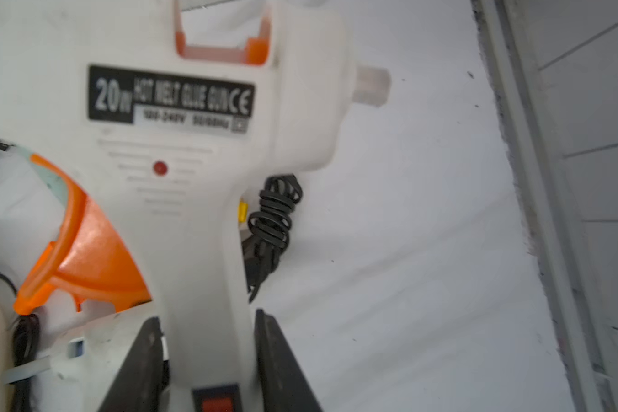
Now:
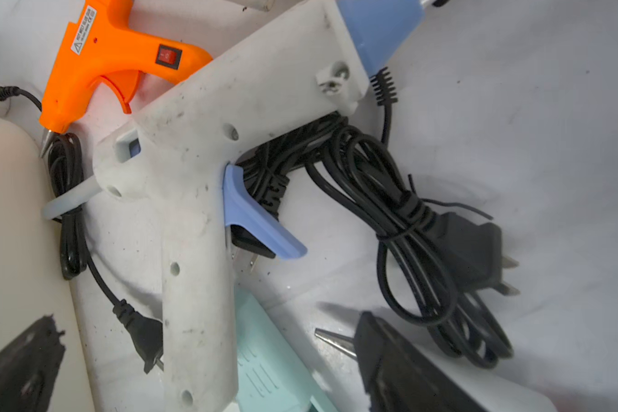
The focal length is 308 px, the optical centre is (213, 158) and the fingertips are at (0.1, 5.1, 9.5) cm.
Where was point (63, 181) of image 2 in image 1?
[22, 352]
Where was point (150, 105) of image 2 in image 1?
[95, 324]
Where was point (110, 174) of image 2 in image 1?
[60, 364]
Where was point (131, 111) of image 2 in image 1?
[81, 311]
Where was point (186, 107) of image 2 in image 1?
[113, 337]
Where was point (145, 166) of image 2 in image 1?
[83, 365]
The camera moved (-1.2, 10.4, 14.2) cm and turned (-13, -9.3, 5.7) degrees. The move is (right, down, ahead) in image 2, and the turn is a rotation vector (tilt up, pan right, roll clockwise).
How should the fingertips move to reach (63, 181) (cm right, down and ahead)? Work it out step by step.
Match in image 1: (22, 352)
Lens distortion: small, but non-square pixels can throw off triangulation
Estimated depth ~ 22.7 cm
Right of the camera ~ -11.1 cm
Down from the camera ~ 1.5 cm
Offset = (right, down, depth) - fingertips = (-11.1, 1.5, 22.7) - (0.1, 5.1, 9.5) = (-11.2, -3.6, 13.2) cm
Between the fingers? no
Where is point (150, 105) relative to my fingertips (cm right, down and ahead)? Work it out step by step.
Match in image 1: (95, 324)
Lens distortion: small, but non-square pixels can throw off triangulation
Estimated depth ~ 15.0 cm
Right of the camera ~ -3.1 cm
Down from the camera ~ -2.4 cm
Offset = (right, down, depth) - fingertips = (-3.1, -2.4, 15.0) - (0.1, 5.1, 9.5) = (-3.2, -7.5, 5.5) cm
Between the fingers? no
